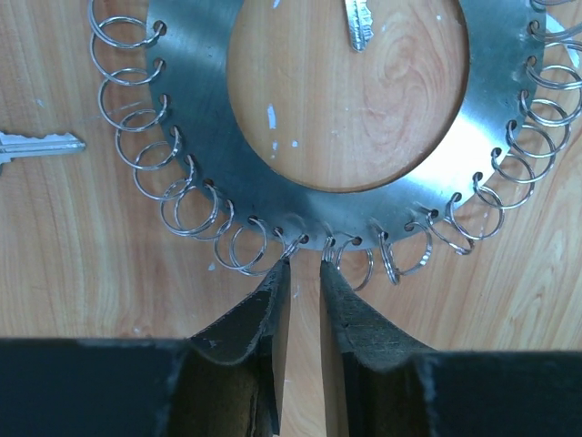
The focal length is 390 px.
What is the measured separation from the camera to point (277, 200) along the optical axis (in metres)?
0.16

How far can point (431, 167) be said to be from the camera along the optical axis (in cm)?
15.4

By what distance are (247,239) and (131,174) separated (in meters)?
0.05

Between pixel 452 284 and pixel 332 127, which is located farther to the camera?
pixel 452 284

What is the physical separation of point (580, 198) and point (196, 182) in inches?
6.41

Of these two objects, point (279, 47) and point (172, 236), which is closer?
point (279, 47)

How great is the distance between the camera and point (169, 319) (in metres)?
0.19

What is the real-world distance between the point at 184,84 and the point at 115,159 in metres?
0.04

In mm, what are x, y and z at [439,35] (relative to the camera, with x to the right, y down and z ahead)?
(53, -65, 137)

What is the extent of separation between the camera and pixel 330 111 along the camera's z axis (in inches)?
5.80

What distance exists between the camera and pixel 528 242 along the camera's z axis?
0.17 metres

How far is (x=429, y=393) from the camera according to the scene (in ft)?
0.10

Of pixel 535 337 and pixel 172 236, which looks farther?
pixel 535 337

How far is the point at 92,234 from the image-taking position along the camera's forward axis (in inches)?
6.58

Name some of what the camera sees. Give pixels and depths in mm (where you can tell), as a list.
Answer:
- silver key blade (359,23): 133 mm
- keyring (189,109)

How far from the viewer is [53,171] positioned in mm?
156

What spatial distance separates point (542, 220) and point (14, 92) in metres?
0.22

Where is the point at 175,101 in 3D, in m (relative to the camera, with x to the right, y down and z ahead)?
(-0.041, -0.042, 0.143)
